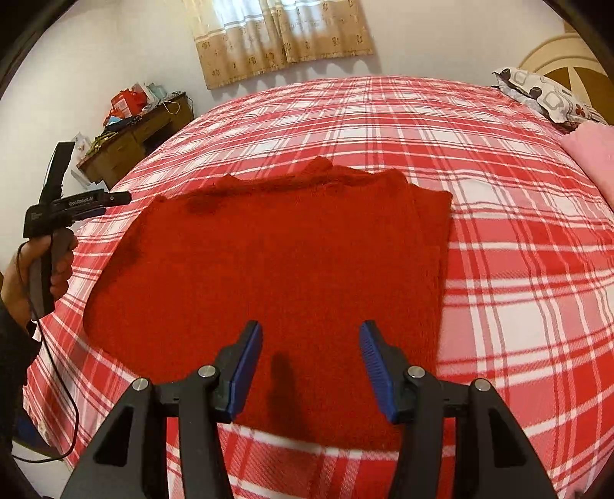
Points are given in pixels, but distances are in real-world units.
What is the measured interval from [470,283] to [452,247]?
3.9cm

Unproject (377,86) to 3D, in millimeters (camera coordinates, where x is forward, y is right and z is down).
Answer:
(634, 242, -631)

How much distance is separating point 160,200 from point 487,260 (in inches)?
17.15

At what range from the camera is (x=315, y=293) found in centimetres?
16.9

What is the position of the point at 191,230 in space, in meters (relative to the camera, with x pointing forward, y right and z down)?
(0.258, -0.142, -0.042)

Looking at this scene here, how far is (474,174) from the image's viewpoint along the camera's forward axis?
0.753 feet

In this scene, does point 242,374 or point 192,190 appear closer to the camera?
point 242,374

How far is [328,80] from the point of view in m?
0.89

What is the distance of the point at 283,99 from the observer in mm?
683

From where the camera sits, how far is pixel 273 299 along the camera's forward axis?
0.17 meters

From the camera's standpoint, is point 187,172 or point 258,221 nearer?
point 258,221

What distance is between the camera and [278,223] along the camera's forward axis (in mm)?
227

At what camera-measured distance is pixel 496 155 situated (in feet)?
0.82

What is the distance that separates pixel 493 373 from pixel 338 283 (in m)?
0.13

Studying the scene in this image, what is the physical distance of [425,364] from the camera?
11.8cm

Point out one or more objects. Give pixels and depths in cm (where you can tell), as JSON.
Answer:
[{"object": "curtain", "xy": [284, 34]}, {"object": "sweater", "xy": [291, 261], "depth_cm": 19.2}]

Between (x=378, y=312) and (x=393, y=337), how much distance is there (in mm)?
20
